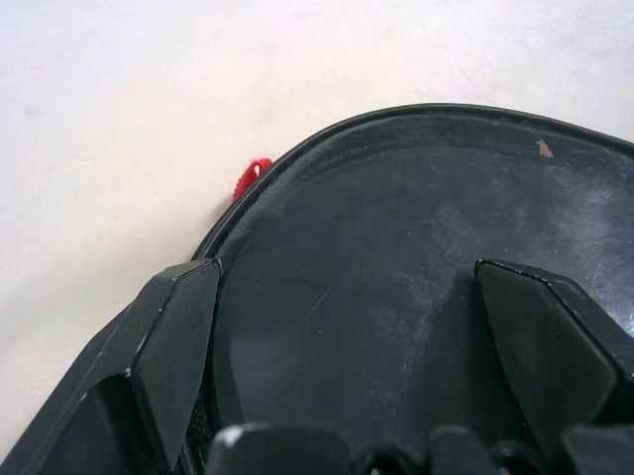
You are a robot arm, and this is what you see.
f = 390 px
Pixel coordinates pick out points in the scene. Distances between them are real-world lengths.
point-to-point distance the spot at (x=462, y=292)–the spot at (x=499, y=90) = 5.1 inches
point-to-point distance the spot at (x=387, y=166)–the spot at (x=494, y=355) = 2.7 inches
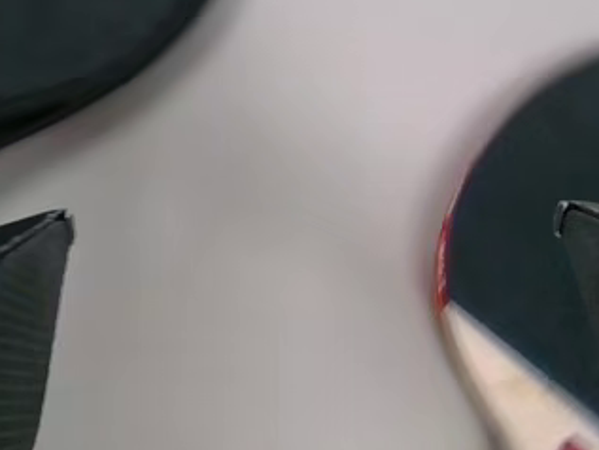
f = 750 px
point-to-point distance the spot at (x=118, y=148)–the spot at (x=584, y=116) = 5.5 inches
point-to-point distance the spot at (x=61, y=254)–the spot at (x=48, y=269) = 0.3 inches
